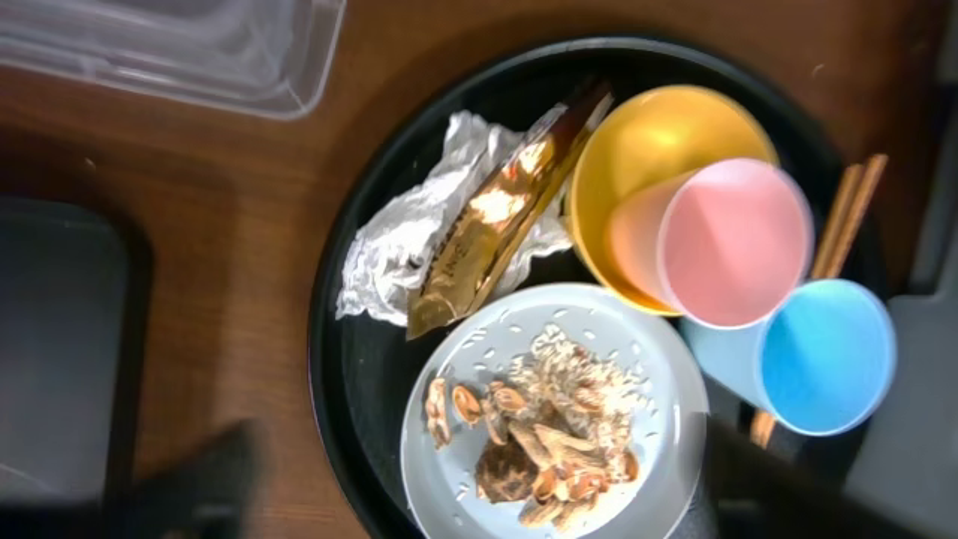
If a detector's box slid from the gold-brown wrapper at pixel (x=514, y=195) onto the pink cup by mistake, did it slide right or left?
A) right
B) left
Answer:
A
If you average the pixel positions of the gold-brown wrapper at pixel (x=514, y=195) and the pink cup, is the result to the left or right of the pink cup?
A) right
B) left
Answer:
B
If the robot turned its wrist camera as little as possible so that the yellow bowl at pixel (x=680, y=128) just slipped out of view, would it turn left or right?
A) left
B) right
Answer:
A
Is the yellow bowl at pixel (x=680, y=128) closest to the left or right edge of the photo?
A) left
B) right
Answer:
B
